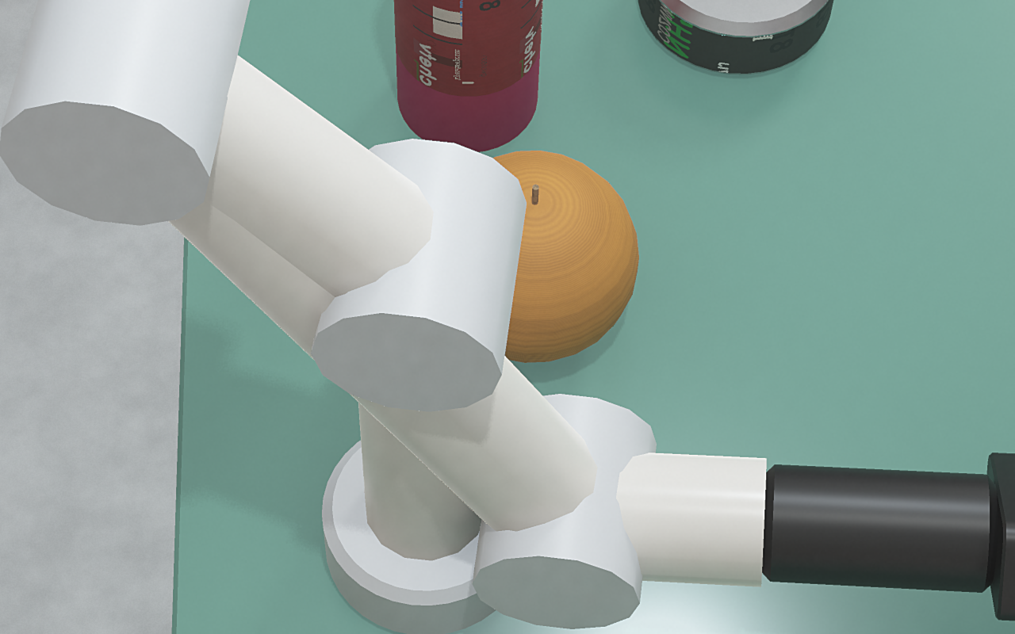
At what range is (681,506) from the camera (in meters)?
0.827

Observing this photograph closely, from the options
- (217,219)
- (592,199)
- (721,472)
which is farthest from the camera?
(592,199)

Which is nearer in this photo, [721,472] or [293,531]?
[721,472]

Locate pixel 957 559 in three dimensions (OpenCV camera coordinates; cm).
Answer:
(15.4, 8.3, 82.0)

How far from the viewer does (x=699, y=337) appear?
3.167 ft

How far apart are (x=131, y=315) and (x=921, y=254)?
892 mm

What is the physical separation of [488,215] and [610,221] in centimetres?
18.2

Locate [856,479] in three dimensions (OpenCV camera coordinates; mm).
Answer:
(121, 56, 831)

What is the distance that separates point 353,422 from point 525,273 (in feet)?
0.325

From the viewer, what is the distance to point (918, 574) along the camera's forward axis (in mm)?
825

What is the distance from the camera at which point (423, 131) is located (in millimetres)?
1008

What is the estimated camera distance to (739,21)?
3.295ft

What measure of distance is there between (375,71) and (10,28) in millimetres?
934

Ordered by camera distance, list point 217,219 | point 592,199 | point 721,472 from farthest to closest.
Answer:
point 592,199 > point 721,472 > point 217,219

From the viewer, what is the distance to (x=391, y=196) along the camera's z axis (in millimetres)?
714

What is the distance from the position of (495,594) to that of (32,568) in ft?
2.870

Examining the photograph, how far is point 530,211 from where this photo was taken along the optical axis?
903 mm

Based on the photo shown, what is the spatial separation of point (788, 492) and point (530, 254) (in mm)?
140

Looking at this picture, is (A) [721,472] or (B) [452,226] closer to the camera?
(B) [452,226]

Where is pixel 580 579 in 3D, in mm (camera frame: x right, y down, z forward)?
(25, 90, 825)

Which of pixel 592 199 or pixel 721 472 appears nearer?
pixel 721 472

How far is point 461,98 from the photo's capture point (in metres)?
0.977

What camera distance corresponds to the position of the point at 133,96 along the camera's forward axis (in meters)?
0.639
